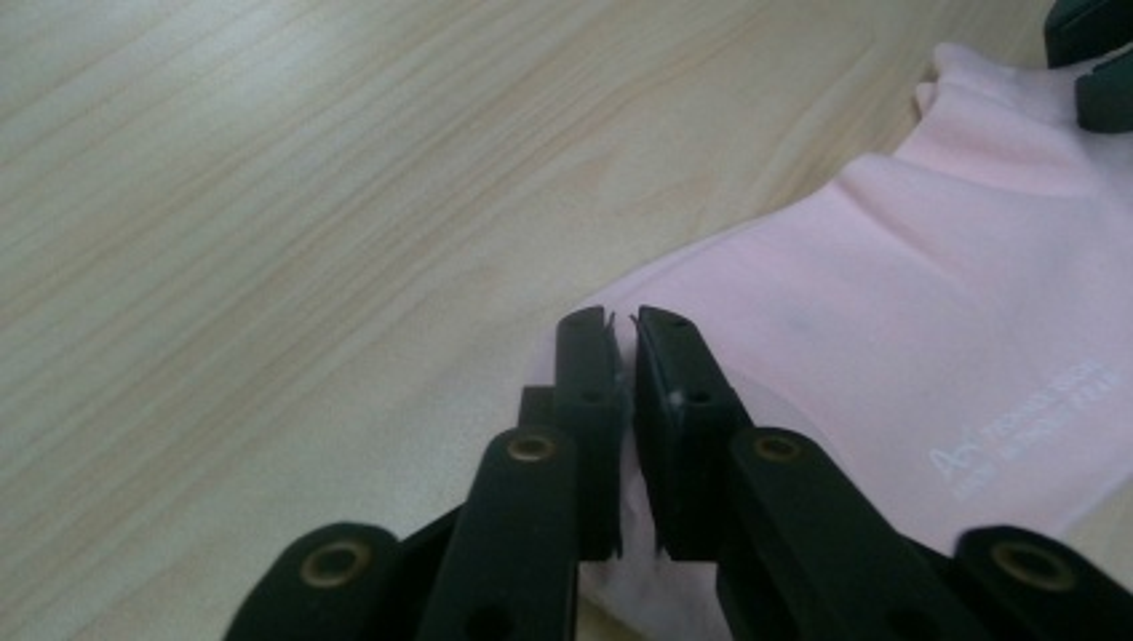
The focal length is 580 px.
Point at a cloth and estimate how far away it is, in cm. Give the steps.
Location: (909, 311)
Edges: (830, 182), (1071, 519)
Size in the image = sqrt((1071 - 830)**2 + (519 - 182)**2) = 414 px
Real size ~ 7.7 cm
Depth = focal length * real size / size in the image = 580 * 7.7 / 414 = 10.8 cm
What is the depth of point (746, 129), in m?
0.146
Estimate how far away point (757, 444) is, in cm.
7.0
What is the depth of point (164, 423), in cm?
11.0
